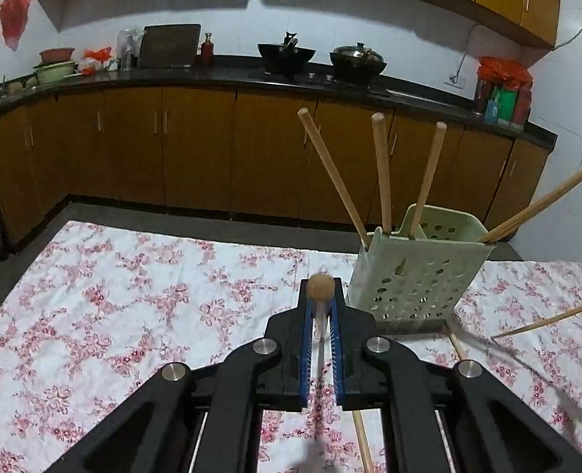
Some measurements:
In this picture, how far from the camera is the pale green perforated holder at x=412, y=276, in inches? Maybe 11in.
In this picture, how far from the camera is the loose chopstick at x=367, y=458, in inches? Maybe 8in.
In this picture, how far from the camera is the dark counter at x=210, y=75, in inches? Maybe 50in.
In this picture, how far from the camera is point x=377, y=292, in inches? Maybe 11in.
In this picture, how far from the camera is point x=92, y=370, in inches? Maybe 9in.
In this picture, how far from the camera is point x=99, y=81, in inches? Maybe 46in.
